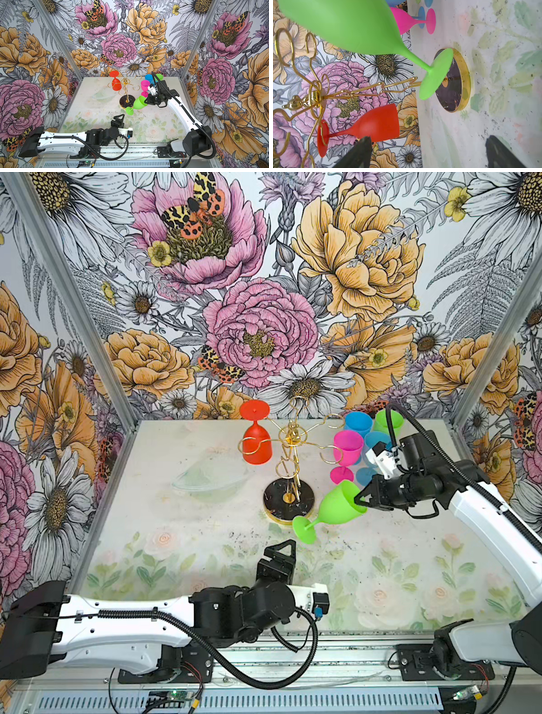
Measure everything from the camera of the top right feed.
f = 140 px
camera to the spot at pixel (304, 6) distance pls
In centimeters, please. Approximately 13.5 centimeters.
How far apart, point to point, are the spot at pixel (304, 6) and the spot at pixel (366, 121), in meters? Approximately 0.283 meters.
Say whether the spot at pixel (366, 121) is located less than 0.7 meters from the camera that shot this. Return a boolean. True
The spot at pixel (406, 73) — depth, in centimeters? Approximately 72.0 centimeters.
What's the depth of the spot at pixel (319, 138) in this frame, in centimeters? Approximately 34.6 centimeters.
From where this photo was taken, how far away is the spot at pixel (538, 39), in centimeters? Approximately 15.0 centimeters.
